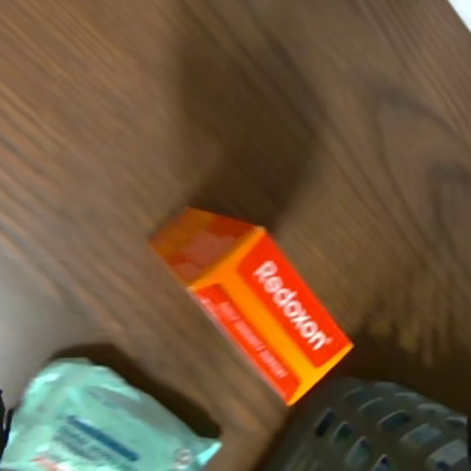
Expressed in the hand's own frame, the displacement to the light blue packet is 8.6 centimeters left, 15.7 centimeters down and 13.7 centimeters forward.
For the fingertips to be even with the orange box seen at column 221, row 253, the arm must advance 9.8 centimeters.
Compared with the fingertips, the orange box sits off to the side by 0.5 centimeters left.
